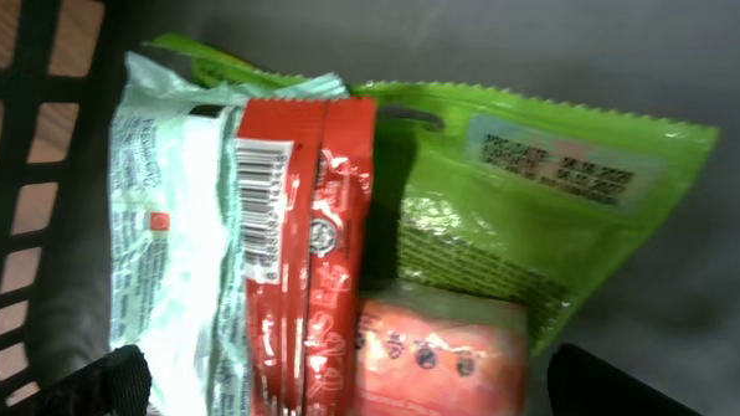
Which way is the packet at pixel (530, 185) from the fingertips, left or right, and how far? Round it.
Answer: right 5 cm
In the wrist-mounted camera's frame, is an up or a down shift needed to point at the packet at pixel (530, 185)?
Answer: up
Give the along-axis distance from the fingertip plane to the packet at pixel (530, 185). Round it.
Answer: 3 cm
